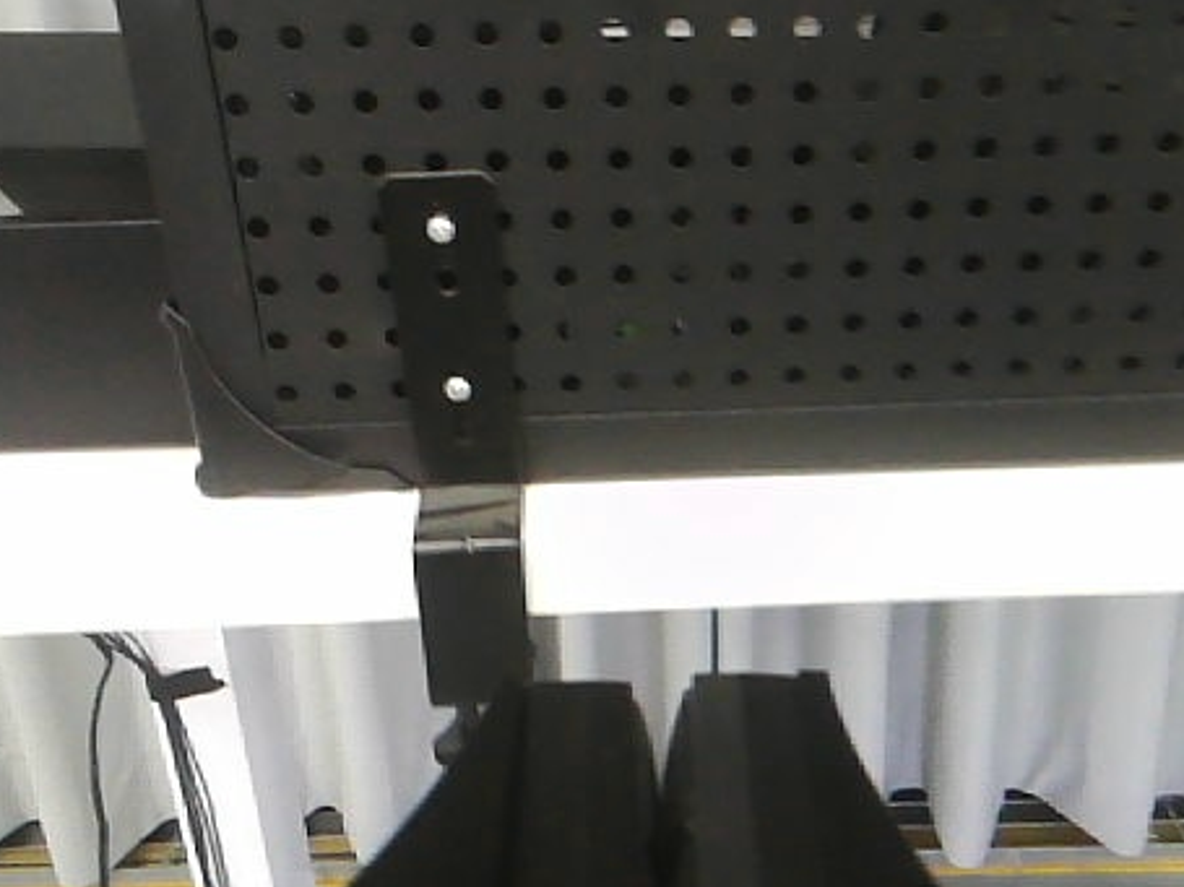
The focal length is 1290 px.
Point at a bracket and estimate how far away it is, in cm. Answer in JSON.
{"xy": [438, 214], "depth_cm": 34.4}
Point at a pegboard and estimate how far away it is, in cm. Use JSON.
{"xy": [836, 141], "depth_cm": 34.5}
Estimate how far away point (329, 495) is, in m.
0.385
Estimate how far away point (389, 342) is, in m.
0.363
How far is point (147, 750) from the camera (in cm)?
129.7
